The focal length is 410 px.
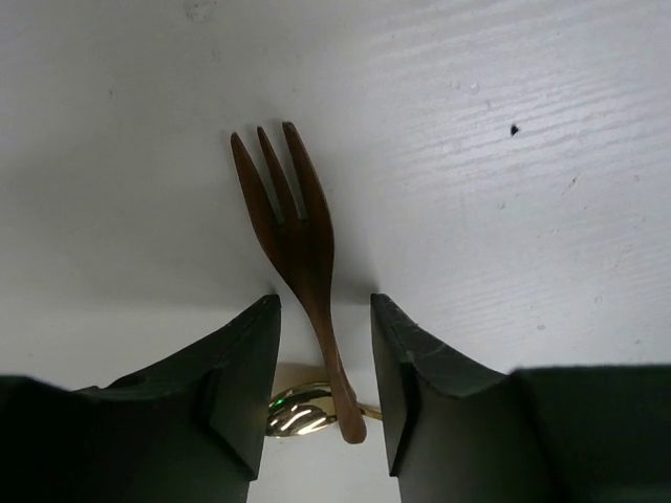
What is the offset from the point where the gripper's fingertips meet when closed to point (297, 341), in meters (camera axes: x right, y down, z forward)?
(-0.010, 0.017, 0.012)

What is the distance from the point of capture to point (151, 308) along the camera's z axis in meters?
0.15

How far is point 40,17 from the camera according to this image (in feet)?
0.29

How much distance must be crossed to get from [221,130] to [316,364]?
10.2cm

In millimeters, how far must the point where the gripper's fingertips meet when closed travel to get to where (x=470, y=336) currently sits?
65

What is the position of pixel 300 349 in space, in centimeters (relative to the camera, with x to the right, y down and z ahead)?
(-1.5, 3.7, 16.4)

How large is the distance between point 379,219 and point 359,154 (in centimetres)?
2.3

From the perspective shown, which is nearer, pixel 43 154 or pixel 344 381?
pixel 43 154

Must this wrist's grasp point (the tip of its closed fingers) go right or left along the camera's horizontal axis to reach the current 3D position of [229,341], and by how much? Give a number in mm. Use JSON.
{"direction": "left", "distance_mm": 20}

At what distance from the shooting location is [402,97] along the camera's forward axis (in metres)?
0.11

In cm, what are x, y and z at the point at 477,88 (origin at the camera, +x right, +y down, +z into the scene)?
(3.6, -4.4, 10.5)

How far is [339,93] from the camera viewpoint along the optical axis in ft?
0.34

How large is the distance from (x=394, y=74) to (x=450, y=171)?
0.108 feet

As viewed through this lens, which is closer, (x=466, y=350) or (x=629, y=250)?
(x=629, y=250)

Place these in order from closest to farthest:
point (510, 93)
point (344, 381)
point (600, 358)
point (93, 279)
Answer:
point (510, 93) < point (93, 279) < point (344, 381) < point (600, 358)

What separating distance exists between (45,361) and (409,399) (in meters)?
0.16

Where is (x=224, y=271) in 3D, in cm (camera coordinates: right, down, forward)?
(-3.8, 0.5, 13.7)

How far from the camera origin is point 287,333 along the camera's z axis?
15.8cm

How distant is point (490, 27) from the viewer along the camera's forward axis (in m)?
0.10

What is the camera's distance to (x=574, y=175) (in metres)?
0.12

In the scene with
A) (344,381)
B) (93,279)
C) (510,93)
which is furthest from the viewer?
(344,381)

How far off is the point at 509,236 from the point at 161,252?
113mm

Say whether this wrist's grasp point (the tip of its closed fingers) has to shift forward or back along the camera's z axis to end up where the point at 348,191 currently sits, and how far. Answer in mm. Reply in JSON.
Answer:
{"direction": "back", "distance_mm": 28}

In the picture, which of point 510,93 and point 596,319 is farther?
point 596,319

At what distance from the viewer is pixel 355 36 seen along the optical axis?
9.6 cm

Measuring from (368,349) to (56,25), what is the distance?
140mm

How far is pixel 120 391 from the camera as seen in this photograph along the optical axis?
6.4 cm
